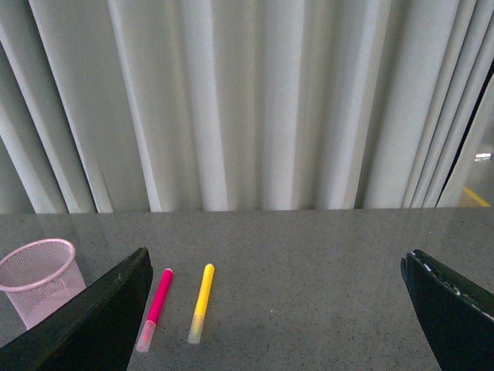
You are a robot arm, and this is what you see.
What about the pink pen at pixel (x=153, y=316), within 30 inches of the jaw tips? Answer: Yep.
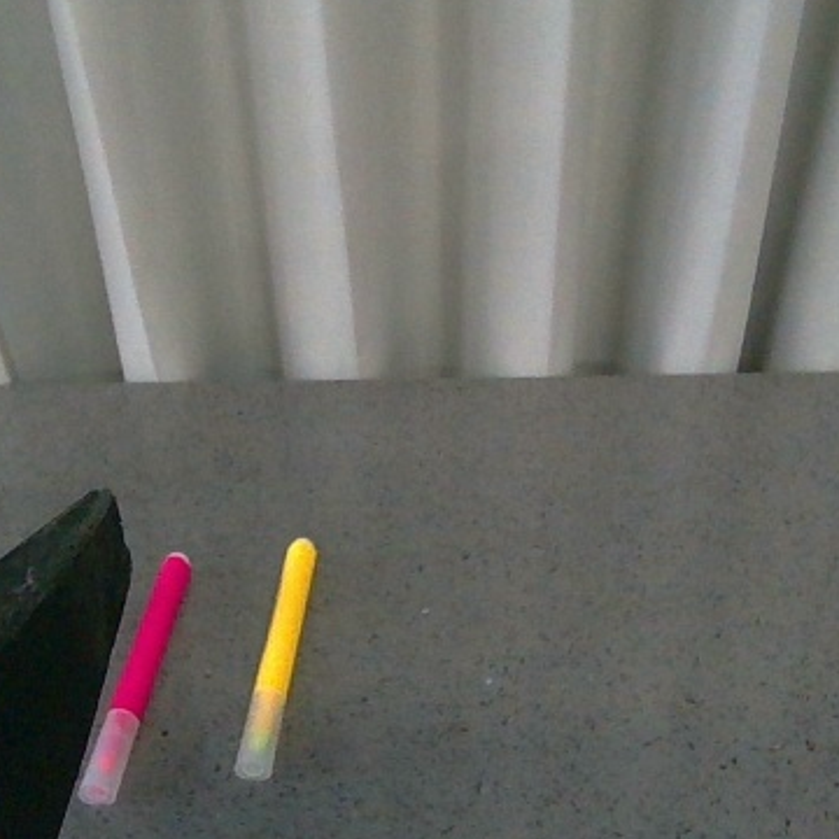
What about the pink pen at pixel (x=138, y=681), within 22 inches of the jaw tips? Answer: Yep.
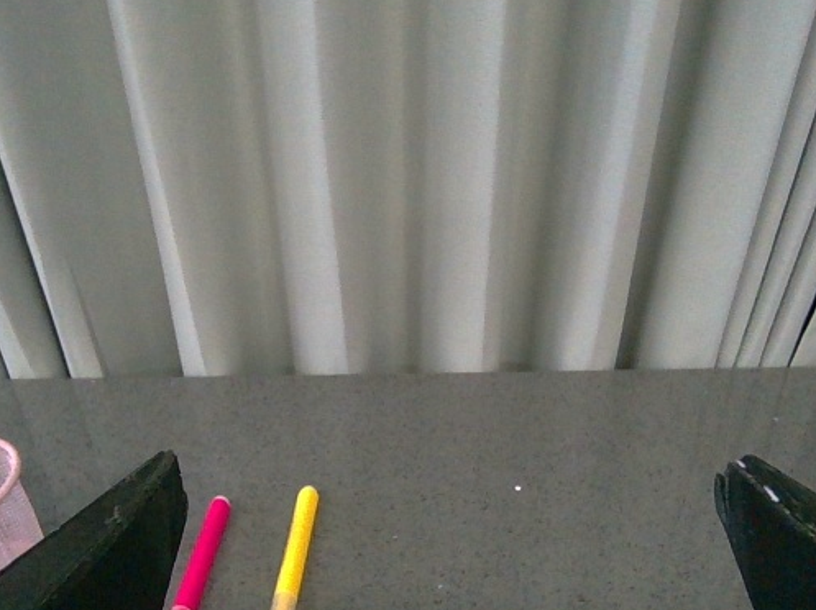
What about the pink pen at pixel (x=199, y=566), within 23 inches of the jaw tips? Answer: Yep.
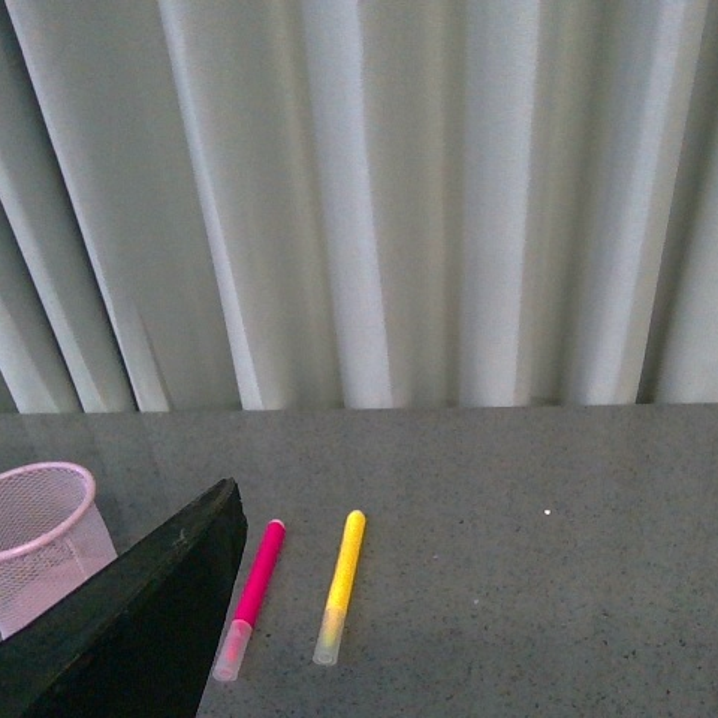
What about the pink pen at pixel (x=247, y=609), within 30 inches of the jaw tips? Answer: Yep.
